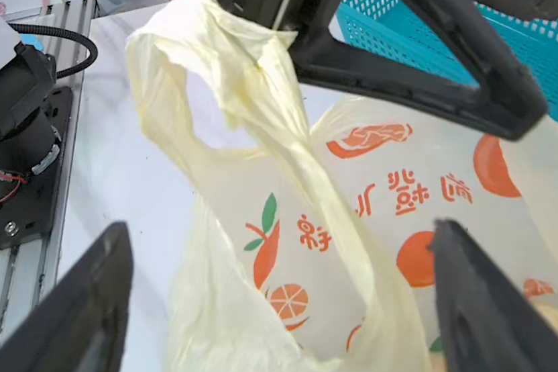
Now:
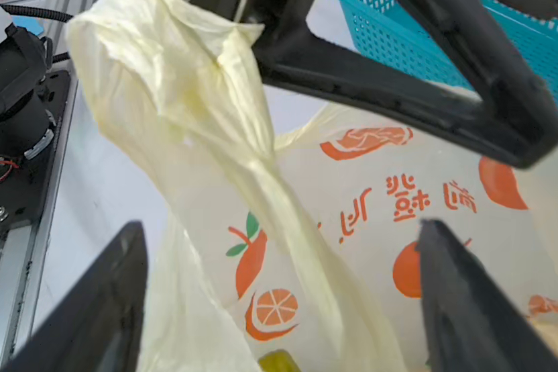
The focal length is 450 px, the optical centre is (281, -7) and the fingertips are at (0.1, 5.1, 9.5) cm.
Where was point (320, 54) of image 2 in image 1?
[342, 55]
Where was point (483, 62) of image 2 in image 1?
[480, 55]
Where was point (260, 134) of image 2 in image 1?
[298, 122]
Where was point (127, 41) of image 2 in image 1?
[187, 48]
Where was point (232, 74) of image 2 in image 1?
[272, 73]
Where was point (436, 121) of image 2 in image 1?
[442, 106]
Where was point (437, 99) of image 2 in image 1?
[442, 87]
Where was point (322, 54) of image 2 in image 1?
[345, 55]
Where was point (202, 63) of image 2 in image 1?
[247, 65]
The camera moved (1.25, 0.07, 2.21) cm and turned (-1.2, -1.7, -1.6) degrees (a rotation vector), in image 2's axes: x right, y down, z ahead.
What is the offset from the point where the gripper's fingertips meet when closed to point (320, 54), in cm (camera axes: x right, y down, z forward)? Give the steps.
In image 1: (342, 55)
Lens distortion: small
With the camera's turn undone = (342, 55) rotated by (1.2, 1.7, 1.6) degrees = (354, 48)
Parallax in x = 354 - 320 = 34 px
Pixels from centre = 354 - 281 = 73 px
Depth = (focal length * move right - pixels from centre * move ahead) / parallax = (450 * 1.25 - 73 * 2.21) / 34 = (562.5 - 161.33) / 34 = 401.17 / 34 = 11.8 cm
Right of the camera = (x - centre x) * depth / focal length = (320 - 281) * 11.8 / 450 = 1.0 cm
Down from the camera = (y - centre y) * depth / focal length = (54 - (-7)) * 11.8 / 450 = 1.6 cm
Offset = (right, down, depth) - fingertips = (1.0, 1.6, 11.8) - (0.1, 5.1, 9.5) = (0.9, -3.5, 2.3) cm
Would closing now pinch that exact spot? no
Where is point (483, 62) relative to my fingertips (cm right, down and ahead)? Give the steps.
In image 1: (480, 55)
Lens distortion: small, but non-square pixels can throw off triangulation
Depth by eye ~ 9.1 cm
Right of the camera = (x - centre x) * depth / focal length = (483 - 281) * 9.1 / 450 = 4.1 cm
Down from the camera = (y - centre y) * depth / focal length = (62 - (-7)) * 9.1 / 450 = 1.4 cm
Offset = (right, down, depth) - fingertips = (4.1, 1.4, 9.1) - (0.1, 5.1, 9.5) = (4.0, -3.7, -0.4) cm
Would closing now pinch that exact spot? no
